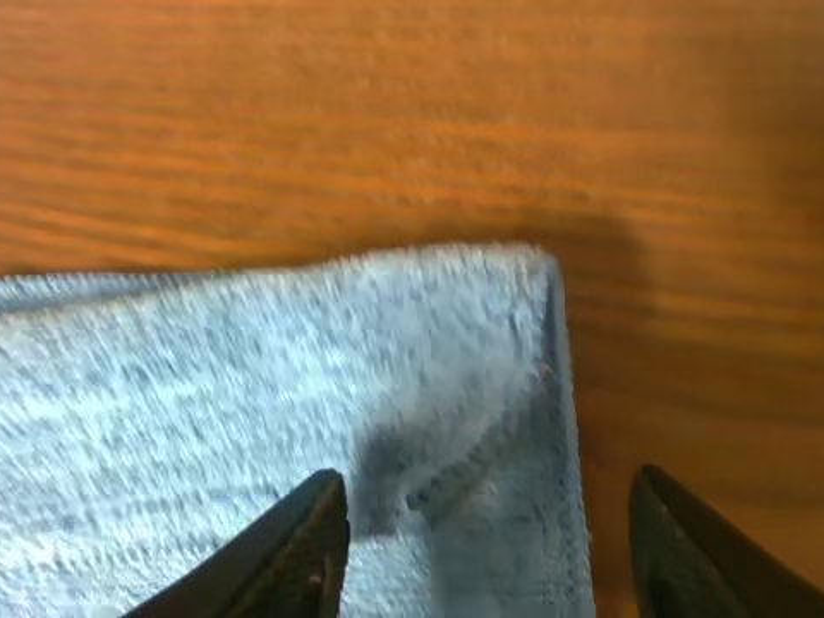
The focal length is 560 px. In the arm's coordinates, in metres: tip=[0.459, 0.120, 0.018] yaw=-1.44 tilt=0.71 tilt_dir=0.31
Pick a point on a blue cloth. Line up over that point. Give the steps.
Blue cloth: pixel (151, 395)
Where the gripper would land: (496, 502)
Gap right in the picture ≈ -0.083 m
Gap up in the picture ≈ 0.023 m
Picture right, in the arm's axes = (cos(yaw), sin(yaw)) = (cos(-1.44), sin(-1.44)) = (0.130, -0.991)
Picture up, in the arm's axes = (-sin(yaw), cos(yaw)) = (0.991, 0.130)
Move = gap right · picture right + gap up · picture up = -0.083 · (0.130, -0.991) + 0.023 · (0.991, 0.130) = (0.012, 0.085) m
New position = tip + move = (0.459, 0.120) + (0.012, 0.085) = (0.471, 0.205) m
Distance to move = √(0.012² + 0.085²) = 0.086 m
Lined up to begin with (within 0.02 m)? 0.086 ≥ 0.02, so no
